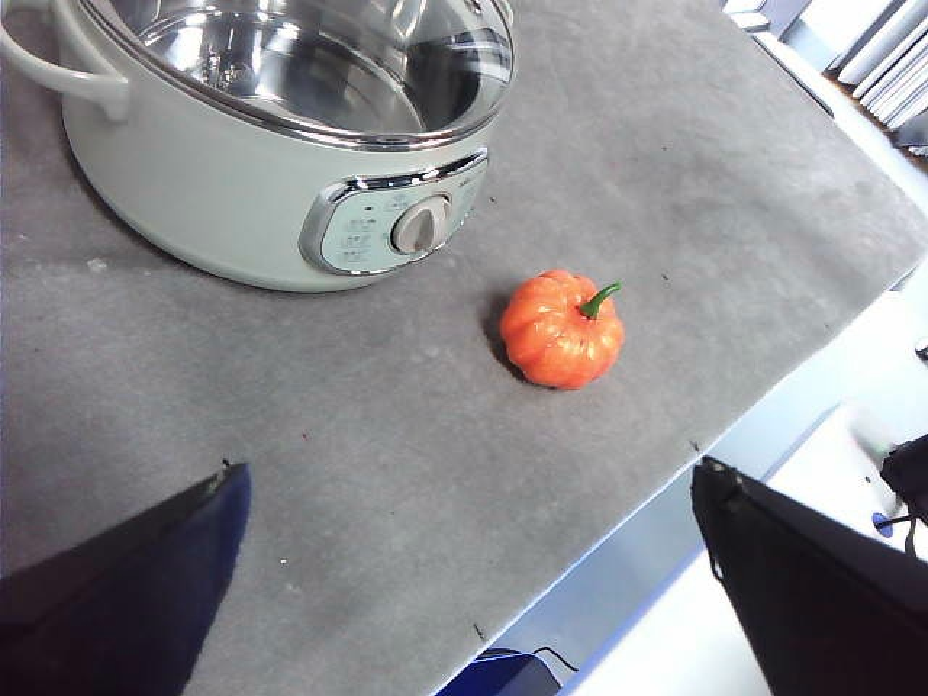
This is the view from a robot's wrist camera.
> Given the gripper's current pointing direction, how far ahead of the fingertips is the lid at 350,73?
Approximately 0.415 m
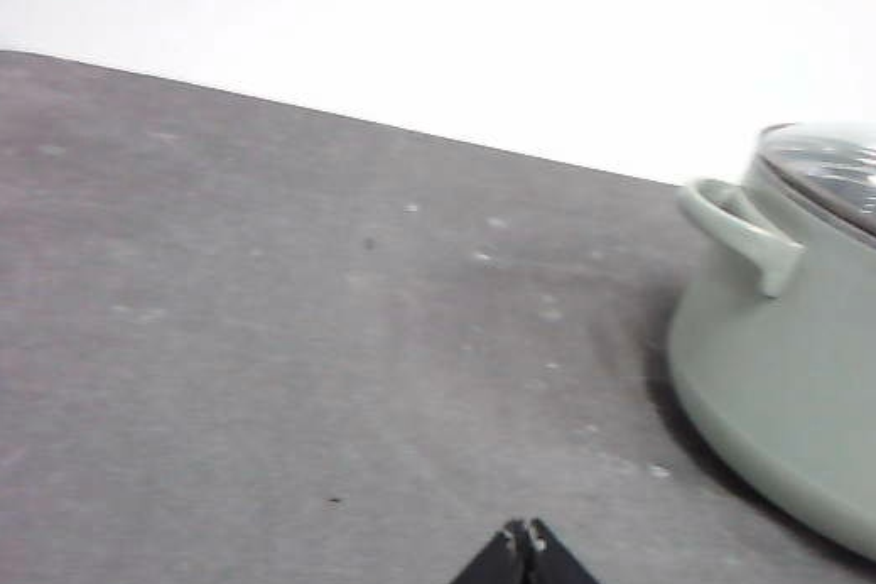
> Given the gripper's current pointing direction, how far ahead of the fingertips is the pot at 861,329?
Approximately 0.175 m
